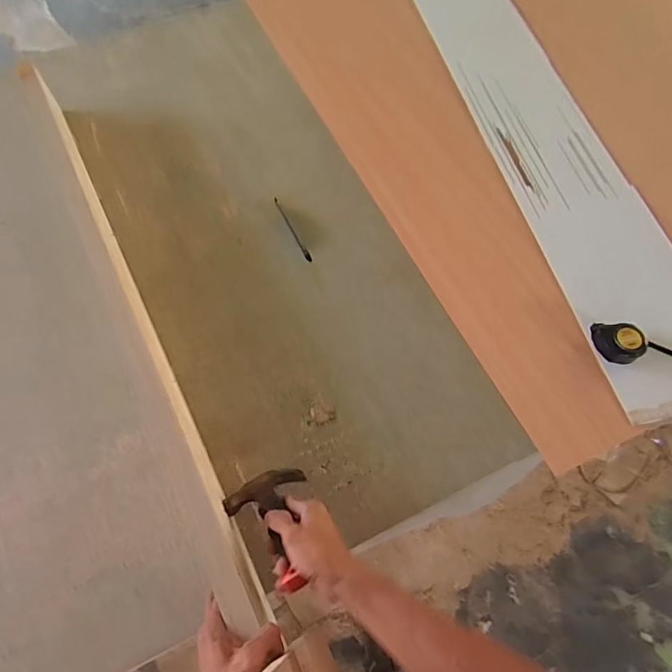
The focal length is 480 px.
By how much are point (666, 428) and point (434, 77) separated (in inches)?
45.69

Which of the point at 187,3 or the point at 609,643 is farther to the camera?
the point at 187,3

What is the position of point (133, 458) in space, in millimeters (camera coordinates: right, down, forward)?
(-281, 172, 662)

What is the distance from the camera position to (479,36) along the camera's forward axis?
1081mm

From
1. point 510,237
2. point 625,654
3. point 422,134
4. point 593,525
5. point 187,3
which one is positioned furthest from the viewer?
point 187,3

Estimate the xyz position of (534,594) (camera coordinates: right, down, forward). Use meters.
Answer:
(0.525, 0.680, 1.211)

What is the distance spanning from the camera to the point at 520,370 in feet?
2.306

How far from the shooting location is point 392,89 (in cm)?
100.8

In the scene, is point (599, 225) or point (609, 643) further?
point (609, 643)

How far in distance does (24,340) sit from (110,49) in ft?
2.272

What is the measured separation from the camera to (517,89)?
0.985 m

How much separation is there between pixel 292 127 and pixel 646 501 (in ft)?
4.398

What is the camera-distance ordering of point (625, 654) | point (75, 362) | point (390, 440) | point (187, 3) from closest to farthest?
point (390, 440) → point (75, 362) → point (625, 654) → point (187, 3)

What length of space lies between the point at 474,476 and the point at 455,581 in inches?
30.46

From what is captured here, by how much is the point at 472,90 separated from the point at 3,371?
0.987 metres

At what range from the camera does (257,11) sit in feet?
3.827

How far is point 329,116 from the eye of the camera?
3.245 feet

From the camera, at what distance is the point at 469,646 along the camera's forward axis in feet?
1.304

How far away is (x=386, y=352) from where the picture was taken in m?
0.738

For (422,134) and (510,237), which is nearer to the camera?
(510,237)

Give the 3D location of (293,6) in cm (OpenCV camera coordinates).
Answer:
(-9.8, -76.7, 116.6)

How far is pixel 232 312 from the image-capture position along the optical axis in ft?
2.578

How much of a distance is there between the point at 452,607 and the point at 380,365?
0.857 metres
